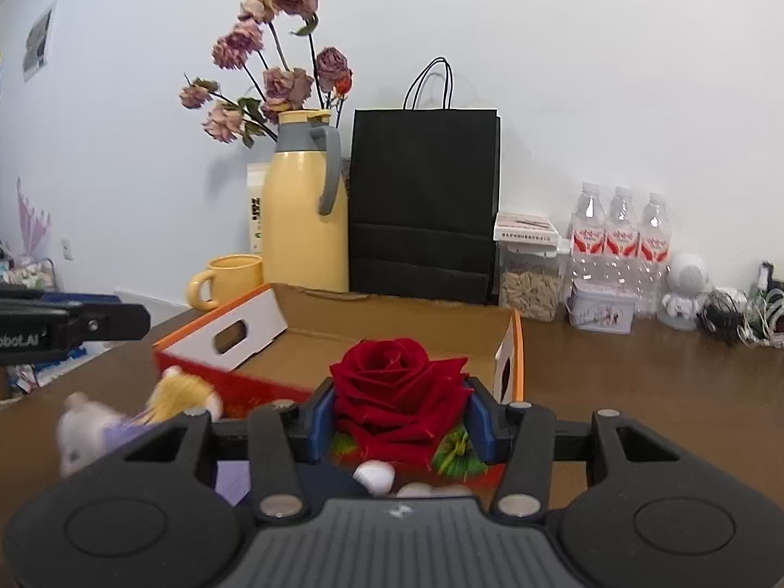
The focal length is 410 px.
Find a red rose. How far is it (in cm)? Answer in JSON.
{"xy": [399, 400], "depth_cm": 12.3}
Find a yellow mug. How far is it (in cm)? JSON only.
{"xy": [232, 274], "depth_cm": 59.3}
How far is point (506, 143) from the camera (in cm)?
67.9
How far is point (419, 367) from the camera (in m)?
0.13
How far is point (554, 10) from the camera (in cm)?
57.2
